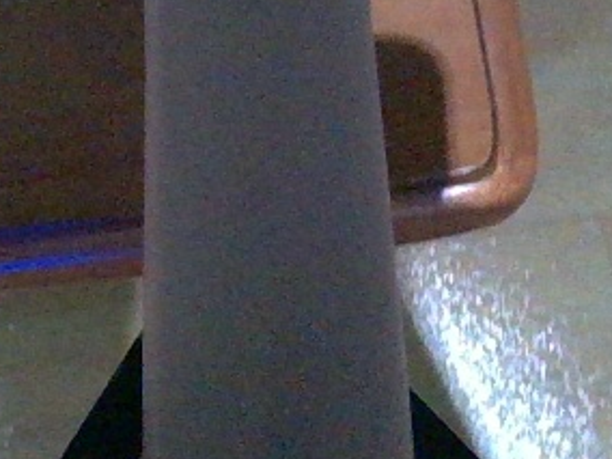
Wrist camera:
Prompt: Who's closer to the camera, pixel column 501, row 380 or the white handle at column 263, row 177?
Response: the white handle at column 263, row 177

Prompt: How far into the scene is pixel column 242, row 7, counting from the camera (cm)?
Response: about 7.7 cm

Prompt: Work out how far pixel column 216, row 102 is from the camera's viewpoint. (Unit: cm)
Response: about 7.5 cm

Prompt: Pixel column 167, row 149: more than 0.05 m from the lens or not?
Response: yep

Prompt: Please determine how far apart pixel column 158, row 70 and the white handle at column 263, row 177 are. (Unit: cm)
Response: about 1.6 cm

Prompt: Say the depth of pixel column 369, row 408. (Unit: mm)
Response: about 72 mm

